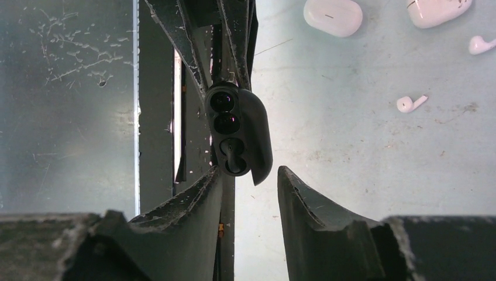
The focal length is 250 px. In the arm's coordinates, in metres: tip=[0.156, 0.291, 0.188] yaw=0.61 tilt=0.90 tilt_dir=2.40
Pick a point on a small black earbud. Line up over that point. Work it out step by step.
Small black earbud: at (234, 157)
Spot straight below the gripper: (252, 169)
Offset right in the picture: about -0.012 m
Offset up in the picture: about 0.007 m
Picture right, in the arm's axes = (cos(yaw), sin(yaw)) = (cos(0.61), sin(0.61)) = (0.820, 0.573)
Picture up, in the arm's axes = (-sin(yaw), cos(yaw)) = (-0.573, 0.820)
Move = offset right * picture right + offset up * picture up = -0.012 * (0.820, 0.573) + 0.007 * (-0.573, 0.820) = (-0.014, -0.001) m
New position = tip + move = (0.156, 0.291) + (-0.014, -0.001) = (0.142, 0.290) m
Distance to move = sqrt((-0.014)^2 + (-0.001)^2) = 0.014 m
Lined up already (within 0.02 m)? 0.014 < 0.02, so yes
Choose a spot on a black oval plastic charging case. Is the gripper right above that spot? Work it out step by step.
Black oval plastic charging case: at (237, 132)
Spot straight below the gripper: (252, 169)
Offset right in the picture: about -0.008 m
Offset up in the picture: about 0.023 m
Picture right, in the arm's axes = (cos(yaw), sin(yaw)) = (cos(0.61), sin(0.61)) = (0.820, 0.573)
Picture up, in the arm's axes = (-sin(yaw), cos(yaw)) = (-0.573, 0.820)
Move = offset right * picture right + offset up * picture up = -0.008 * (0.820, 0.573) + 0.023 * (-0.573, 0.820) = (-0.020, 0.014) m
New position = tip + move = (0.156, 0.291) + (-0.020, 0.014) = (0.136, 0.305) m
Distance to move = sqrt((-0.020)^2 + 0.014^2) = 0.024 m
Lined up (within 0.02 m)? 0.024 >= 0.02, so no
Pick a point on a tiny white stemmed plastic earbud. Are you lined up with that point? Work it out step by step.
Tiny white stemmed plastic earbud: at (410, 103)
Spot straight below the gripper: (252, 169)
Offset right in the picture: about 0.135 m
Offset up in the picture: about 0.054 m
Picture right, in the arm's axes = (cos(yaw), sin(yaw)) = (cos(0.61), sin(0.61)) = (0.820, 0.573)
Picture up, in the arm's axes = (-sin(yaw), cos(yaw)) = (-0.573, 0.820)
Move = offset right * picture right + offset up * picture up = 0.135 * (0.820, 0.573) + 0.054 * (-0.573, 0.820) = (0.080, 0.122) m
New position = tip + move = (0.156, 0.291) + (0.080, 0.122) = (0.236, 0.413) m
Distance to move = sqrt(0.080^2 + 0.122^2) = 0.146 m
Lined up (within 0.02 m)? 0.146 >= 0.02, so no
